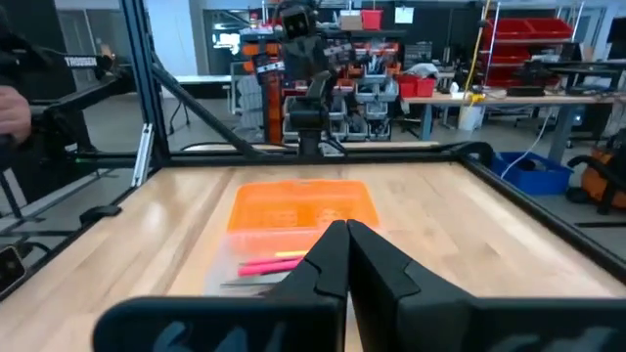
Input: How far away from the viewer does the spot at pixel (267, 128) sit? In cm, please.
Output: 277.8
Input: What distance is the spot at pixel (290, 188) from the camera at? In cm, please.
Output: 55.9
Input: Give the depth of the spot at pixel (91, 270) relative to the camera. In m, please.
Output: 0.406
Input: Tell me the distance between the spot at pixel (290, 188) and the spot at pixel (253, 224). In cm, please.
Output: 10.4
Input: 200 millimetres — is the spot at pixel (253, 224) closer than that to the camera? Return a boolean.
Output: False
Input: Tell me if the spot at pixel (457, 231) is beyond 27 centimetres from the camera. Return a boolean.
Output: True
